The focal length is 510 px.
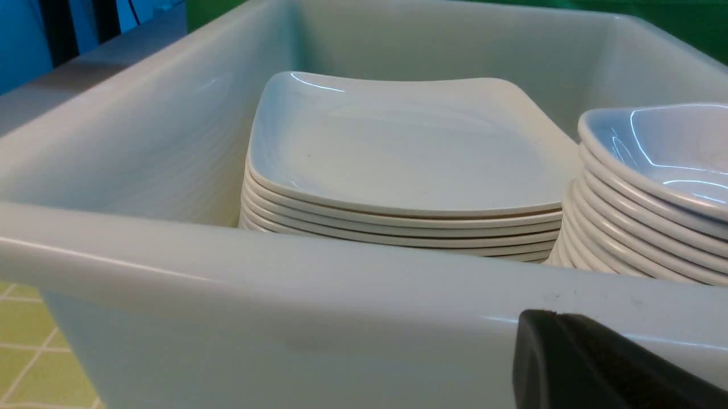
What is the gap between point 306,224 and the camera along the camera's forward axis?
0.289 meters

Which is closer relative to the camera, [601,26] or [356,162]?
[356,162]

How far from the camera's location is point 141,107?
0.270 metres

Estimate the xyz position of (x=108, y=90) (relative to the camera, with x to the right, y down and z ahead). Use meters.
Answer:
(-0.132, -0.062, 0.264)

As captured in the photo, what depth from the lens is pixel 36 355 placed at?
296mm

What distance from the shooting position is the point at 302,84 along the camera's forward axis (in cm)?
45.7

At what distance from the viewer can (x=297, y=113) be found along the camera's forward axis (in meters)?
0.423

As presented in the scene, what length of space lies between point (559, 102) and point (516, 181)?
10.29 inches

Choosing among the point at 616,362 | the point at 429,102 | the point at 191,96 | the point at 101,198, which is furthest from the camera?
the point at 429,102

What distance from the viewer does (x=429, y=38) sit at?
1.807 ft

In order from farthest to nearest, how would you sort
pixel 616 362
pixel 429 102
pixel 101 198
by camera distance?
1. pixel 429 102
2. pixel 101 198
3. pixel 616 362

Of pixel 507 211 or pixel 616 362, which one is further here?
pixel 507 211

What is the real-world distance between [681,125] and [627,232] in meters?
0.087

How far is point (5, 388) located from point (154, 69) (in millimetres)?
195

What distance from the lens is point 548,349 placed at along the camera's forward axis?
0.312 ft

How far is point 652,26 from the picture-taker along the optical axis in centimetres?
47.2

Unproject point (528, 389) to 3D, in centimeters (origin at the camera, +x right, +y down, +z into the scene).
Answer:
(3.1, 3.5, 10.0)

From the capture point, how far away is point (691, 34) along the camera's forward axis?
0.559m

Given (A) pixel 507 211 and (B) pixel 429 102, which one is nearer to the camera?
(A) pixel 507 211

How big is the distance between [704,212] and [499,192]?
0.509 ft

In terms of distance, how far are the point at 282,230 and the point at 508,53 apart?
1.208 ft

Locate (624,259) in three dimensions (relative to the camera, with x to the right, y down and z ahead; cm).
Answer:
(10.4, 2.0, 20.8)

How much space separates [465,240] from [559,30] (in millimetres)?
339
